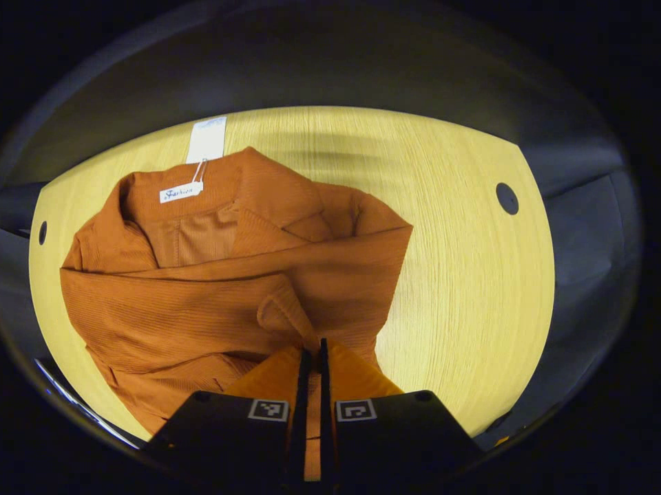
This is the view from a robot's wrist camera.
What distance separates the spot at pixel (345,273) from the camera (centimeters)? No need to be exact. 17 centimeters
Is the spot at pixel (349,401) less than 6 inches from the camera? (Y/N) Y
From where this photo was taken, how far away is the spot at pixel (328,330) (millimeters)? 156 millimeters
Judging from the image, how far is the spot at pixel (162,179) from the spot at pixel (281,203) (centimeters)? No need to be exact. 14 centimeters
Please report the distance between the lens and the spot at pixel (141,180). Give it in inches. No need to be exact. 7 inches
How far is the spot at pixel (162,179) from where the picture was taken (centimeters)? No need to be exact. 17 centimeters
